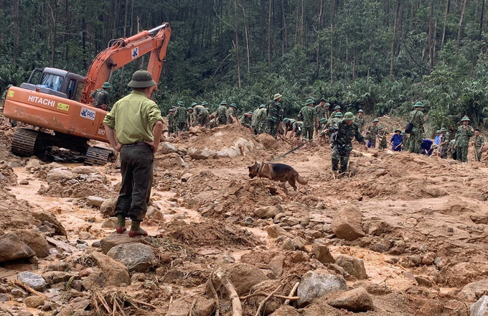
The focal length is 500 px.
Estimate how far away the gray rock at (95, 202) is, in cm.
747.7
